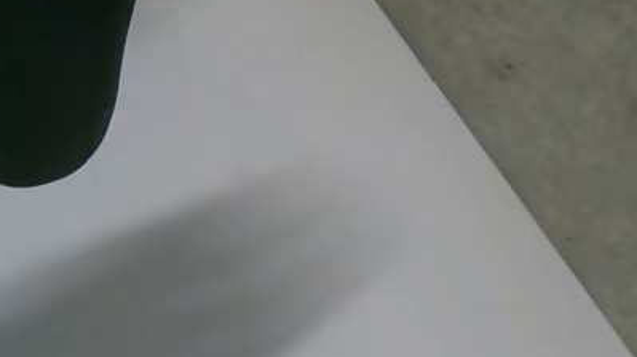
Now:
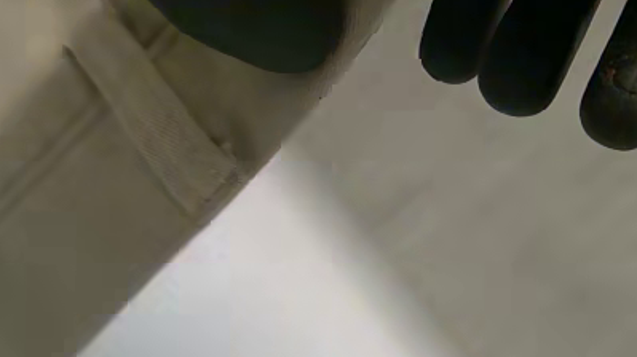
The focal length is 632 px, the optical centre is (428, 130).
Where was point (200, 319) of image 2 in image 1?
[313, 167]
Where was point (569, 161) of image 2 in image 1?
out of view
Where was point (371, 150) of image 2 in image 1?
[458, 30]
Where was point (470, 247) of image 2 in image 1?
[551, 127]
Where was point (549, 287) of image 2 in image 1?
[628, 168]
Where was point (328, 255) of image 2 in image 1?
[418, 126]
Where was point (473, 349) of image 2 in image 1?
[548, 223]
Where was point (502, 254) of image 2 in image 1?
[582, 134]
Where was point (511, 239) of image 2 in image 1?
[593, 121]
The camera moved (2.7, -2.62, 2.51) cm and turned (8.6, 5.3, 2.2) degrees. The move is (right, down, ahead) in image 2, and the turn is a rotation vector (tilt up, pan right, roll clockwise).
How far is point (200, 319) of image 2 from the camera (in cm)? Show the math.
Same point in image 1: (313, 167)
Lens distortion: small
Without the rotation = (313, 167) rotated by (-8.6, -5.3, -2.2) degrees = (252, 271)
Parallax in x = 252 - 200 = 52 px
Pixels from centre = 252 - 428 = -176 px
Depth = (focal length × move right - pixels from centre × move ahead) / parallax = (632 × 2.7 - (-176) × 2.51) / 52 = (1706.4 - (-441.76)) / 52 = 2148.16 / 52 = 41.3 cm
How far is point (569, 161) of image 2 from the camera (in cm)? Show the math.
Same point in image 1: out of view, so can't triangulate
Depth ≈ 60.1 cm
